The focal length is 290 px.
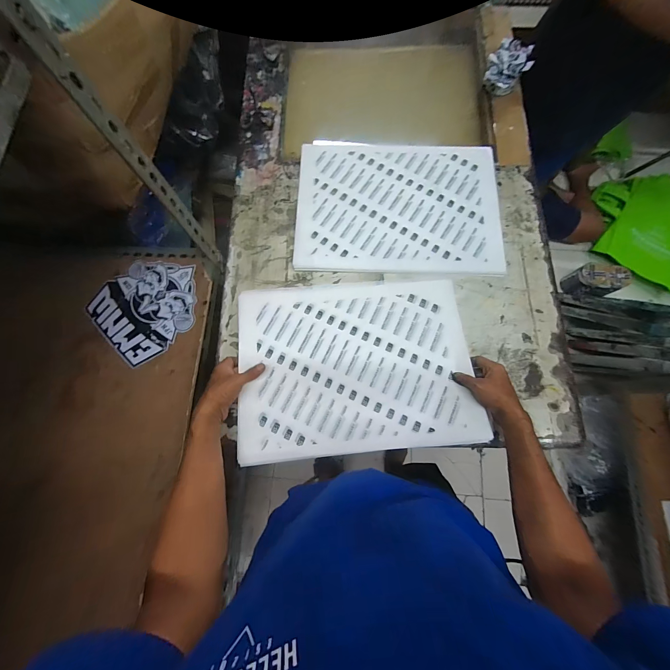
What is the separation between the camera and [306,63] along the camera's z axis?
77.3 centimetres

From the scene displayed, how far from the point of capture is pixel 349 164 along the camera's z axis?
677 millimetres

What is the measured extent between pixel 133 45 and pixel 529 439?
0.83 meters

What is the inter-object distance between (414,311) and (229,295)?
392 millimetres

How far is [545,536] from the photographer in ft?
1.21

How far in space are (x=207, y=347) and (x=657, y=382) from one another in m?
1.26

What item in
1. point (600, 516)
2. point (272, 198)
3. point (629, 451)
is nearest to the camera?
point (272, 198)

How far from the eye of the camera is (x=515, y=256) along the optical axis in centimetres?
62.6

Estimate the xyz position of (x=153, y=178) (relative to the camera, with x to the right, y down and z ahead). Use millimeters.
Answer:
(-260, -225, 418)

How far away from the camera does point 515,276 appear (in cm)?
61.3

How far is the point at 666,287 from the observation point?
124.5 cm

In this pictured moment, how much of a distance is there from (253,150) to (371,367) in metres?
0.59

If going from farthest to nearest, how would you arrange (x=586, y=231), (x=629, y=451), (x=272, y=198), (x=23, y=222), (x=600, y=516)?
1. (x=586, y=231)
2. (x=600, y=516)
3. (x=629, y=451)
4. (x=272, y=198)
5. (x=23, y=222)

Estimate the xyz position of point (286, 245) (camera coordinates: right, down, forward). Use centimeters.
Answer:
(-10.8, -19.8, 64.8)

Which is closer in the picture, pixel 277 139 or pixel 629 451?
pixel 277 139

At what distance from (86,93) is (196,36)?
684 millimetres

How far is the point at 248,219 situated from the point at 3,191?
38.1 cm

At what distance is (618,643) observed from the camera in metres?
0.25

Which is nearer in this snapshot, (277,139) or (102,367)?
(102,367)

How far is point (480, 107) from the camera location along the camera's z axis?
737 mm

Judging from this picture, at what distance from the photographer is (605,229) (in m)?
1.37

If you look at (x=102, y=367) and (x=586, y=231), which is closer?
(x=102, y=367)

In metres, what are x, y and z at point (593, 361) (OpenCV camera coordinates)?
(1.075, 0.110, 1.212)
